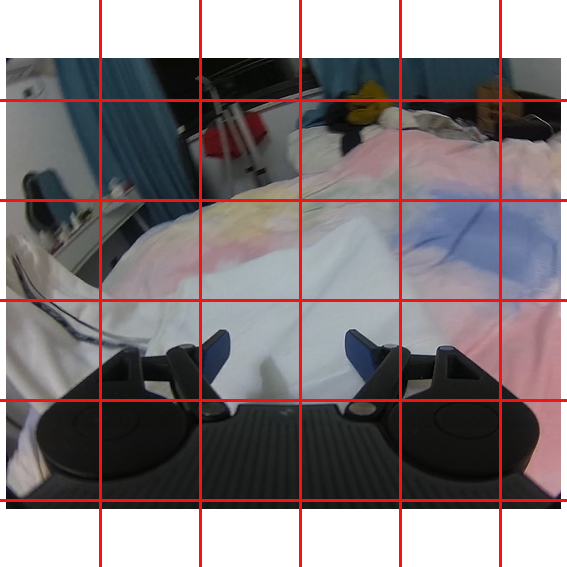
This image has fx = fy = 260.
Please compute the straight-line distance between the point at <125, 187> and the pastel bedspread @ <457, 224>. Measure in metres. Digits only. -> 2.16
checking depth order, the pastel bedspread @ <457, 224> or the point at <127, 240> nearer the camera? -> pastel bedspread @ <457, 224>
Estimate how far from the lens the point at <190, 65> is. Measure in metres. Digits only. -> 1.34
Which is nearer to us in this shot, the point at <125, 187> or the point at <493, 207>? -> point at <493, 207>
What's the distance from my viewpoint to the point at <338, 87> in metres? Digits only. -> 1.16
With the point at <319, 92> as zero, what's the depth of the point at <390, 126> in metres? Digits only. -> -0.41
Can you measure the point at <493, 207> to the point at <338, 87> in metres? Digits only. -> 1.30
